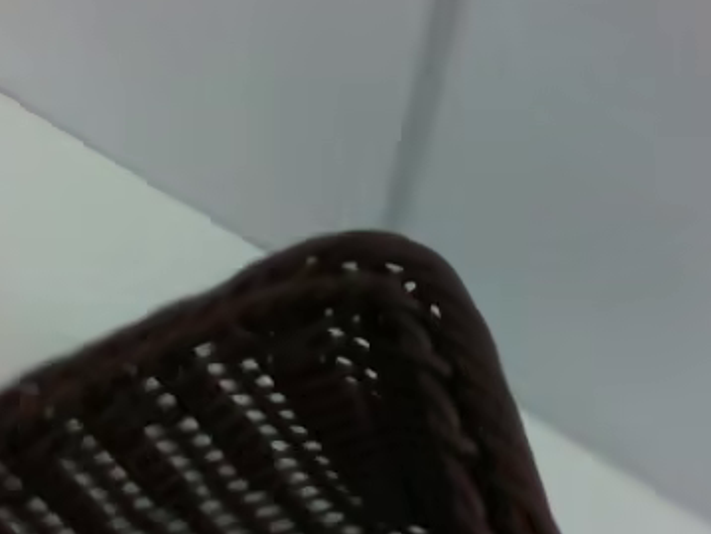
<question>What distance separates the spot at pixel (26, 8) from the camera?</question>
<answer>47 centimetres.</answer>
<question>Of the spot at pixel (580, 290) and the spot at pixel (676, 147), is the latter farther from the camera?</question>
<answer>Nope.</answer>
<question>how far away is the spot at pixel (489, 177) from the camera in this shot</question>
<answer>39 centimetres.</answer>
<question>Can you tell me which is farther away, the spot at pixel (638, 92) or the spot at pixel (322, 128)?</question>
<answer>The spot at pixel (322, 128).</answer>
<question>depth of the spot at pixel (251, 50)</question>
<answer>42 centimetres.</answer>
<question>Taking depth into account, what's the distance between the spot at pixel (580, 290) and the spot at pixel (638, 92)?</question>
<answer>8 centimetres.</answer>
